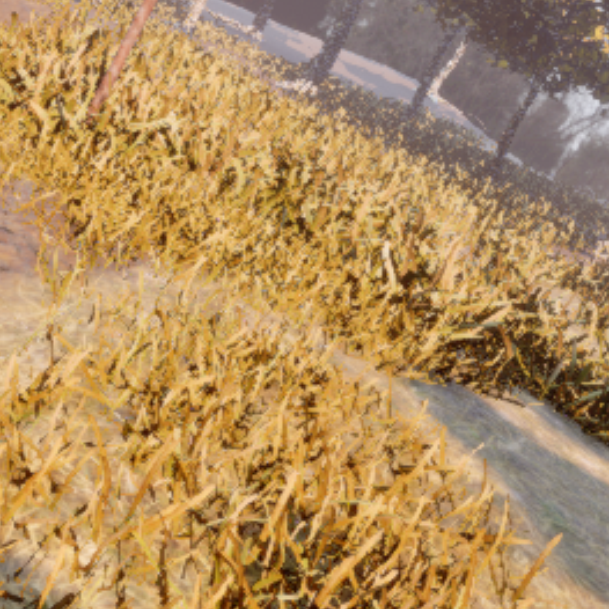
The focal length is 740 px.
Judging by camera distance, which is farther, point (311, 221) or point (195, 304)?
point (311, 221)

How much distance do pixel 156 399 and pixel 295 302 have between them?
3022mm

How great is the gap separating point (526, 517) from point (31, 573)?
13.4ft

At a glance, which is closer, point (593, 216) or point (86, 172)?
point (86, 172)

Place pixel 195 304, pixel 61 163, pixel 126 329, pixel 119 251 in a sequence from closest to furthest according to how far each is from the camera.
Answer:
1. pixel 126 329
2. pixel 195 304
3. pixel 119 251
4. pixel 61 163

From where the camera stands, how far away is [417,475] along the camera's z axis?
5503 millimetres

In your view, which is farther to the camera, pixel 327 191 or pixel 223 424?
pixel 327 191

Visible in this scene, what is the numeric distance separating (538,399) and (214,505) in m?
6.28

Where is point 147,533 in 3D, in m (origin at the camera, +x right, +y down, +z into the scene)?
(-0.74, 1.02, 3.72)

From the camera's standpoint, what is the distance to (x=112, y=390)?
4.79 metres

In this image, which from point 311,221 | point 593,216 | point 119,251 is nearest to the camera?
point 119,251

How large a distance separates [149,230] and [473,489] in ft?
11.9

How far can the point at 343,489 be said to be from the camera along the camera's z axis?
456 centimetres

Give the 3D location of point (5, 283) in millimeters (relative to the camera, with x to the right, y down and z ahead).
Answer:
(-2243, -196, 5591)

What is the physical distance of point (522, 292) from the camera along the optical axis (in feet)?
42.9

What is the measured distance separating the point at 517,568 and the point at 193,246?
12.9 feet

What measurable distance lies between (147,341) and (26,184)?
11.3 ft

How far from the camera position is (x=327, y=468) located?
4378 mm

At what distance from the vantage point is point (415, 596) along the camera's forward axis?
12.9 ft

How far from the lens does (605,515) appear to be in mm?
7147

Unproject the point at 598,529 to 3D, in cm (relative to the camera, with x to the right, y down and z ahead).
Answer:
(247, 180, 675)

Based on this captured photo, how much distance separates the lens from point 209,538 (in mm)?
3858

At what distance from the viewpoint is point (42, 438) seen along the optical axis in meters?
3.99
